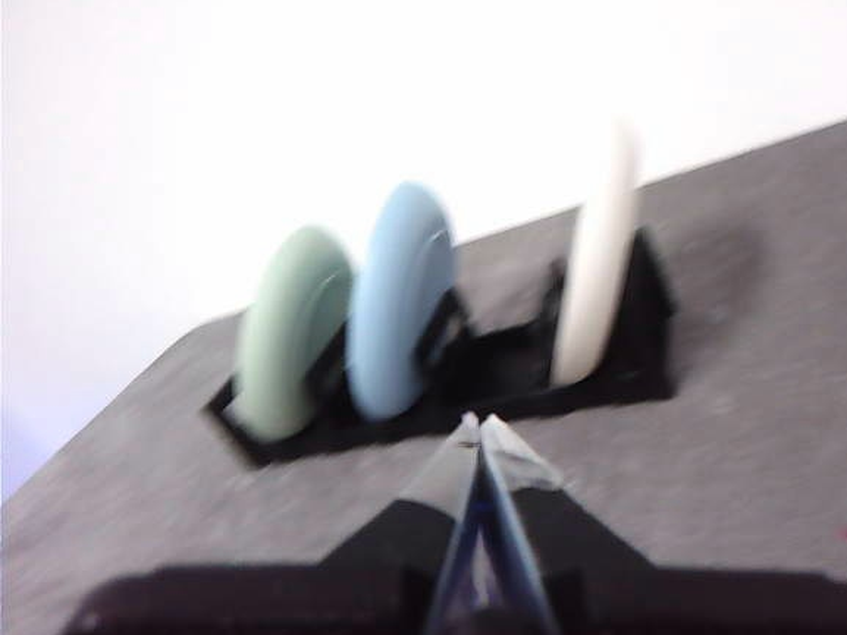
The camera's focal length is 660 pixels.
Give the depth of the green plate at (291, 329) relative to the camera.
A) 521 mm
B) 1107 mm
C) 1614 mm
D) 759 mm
A)
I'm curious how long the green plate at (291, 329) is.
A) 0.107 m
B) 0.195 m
B)
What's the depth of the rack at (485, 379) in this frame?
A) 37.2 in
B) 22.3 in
B)
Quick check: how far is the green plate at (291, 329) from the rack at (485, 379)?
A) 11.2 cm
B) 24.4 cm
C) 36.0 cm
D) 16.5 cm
D)
